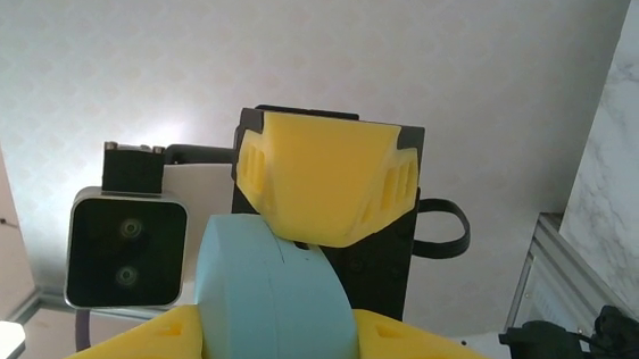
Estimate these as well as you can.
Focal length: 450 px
The case located at <272, 323> is located 2 centimeters from the end effector's fingertips.
